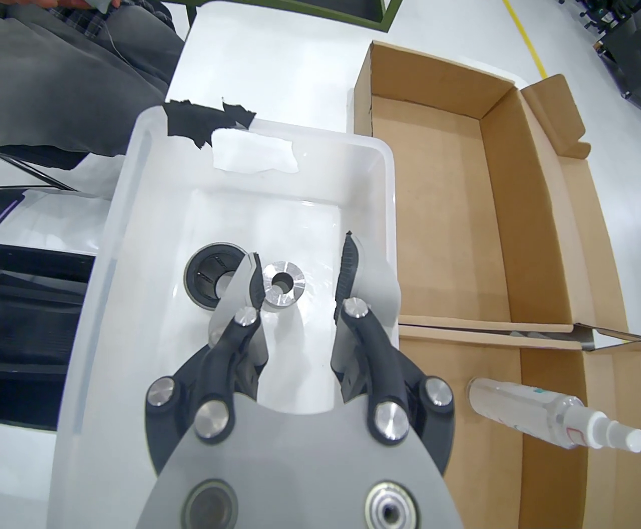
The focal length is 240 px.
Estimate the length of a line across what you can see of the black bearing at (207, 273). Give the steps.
Physical span ~ 4.8 cm
Edge pixels: (192, 301), (225, 243)
Apparent span = sqrt((225 - 192)**2 + (301 - 243)**2) = 67 px
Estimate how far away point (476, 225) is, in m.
0.306
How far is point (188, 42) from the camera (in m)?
0.317
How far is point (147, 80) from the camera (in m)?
0.384
